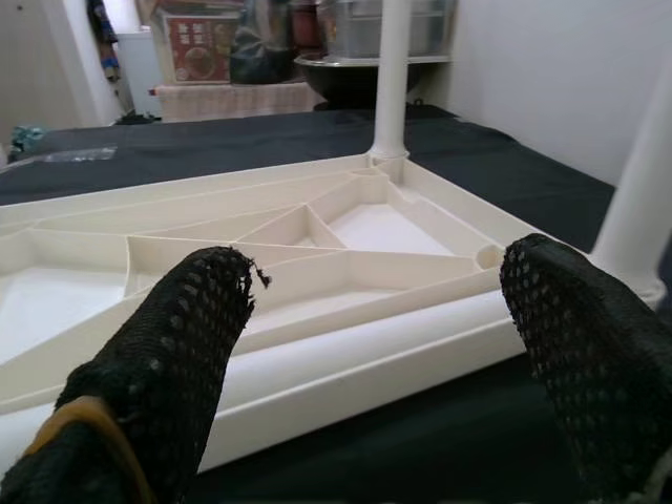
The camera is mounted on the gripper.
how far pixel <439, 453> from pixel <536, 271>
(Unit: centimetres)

17.4 centimetres.

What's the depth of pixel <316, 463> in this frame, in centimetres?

21.5 centimetres.

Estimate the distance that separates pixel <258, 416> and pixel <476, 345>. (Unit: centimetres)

12.9 centimetres.

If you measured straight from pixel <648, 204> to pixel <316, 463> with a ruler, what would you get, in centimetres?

24.0 centimetres.

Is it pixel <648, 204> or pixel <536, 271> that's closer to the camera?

Pixel <536, 271>.

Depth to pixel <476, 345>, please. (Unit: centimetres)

25.0 centimetres.

